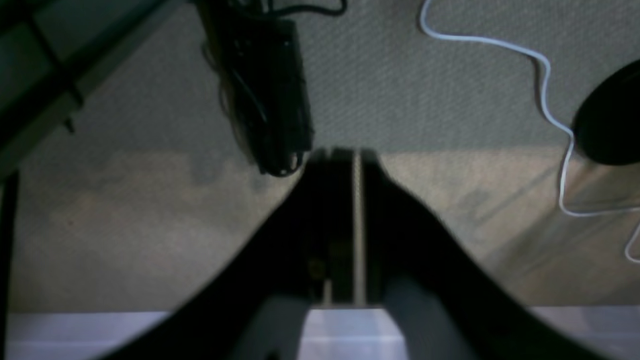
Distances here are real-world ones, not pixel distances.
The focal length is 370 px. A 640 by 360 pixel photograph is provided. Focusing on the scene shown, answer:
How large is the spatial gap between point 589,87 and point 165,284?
37.24 inches

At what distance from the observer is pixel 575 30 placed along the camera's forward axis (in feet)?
1.630

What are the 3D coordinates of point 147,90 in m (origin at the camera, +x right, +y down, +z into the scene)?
(-0.253, -0.131, 0.582)

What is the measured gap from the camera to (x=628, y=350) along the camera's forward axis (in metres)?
0.837

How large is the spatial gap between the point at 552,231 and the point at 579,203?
8.5 centimetres

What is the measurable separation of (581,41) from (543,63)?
0.181 feet

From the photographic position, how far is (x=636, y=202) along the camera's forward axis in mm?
685

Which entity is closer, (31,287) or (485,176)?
(485,176)

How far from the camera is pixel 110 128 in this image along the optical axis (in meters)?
0.626

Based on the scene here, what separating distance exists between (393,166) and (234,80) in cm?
29.8

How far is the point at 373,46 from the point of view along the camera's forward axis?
1.723 ft

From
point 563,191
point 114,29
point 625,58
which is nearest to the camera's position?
point 114,29

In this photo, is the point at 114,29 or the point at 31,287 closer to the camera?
the point at 114,29

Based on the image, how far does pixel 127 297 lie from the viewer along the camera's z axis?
93.3 centimetres

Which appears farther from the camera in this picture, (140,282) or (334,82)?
(140,282)

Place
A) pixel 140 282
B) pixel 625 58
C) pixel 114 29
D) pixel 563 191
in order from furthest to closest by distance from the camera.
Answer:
pixel 140 282 → pixel 563 191 → pixel 625 58 → pixel 114 29

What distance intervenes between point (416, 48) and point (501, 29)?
119 millimetres

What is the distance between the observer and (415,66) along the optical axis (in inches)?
21.29

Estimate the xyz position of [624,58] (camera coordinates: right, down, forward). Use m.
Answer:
(0.454, -0.182, 0.515)

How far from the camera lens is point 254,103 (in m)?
0.553

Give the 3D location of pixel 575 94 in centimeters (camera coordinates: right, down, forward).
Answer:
(40.5, -13.6, 55.5)

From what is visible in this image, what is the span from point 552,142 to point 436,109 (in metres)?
0.225

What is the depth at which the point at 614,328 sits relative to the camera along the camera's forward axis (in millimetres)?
874
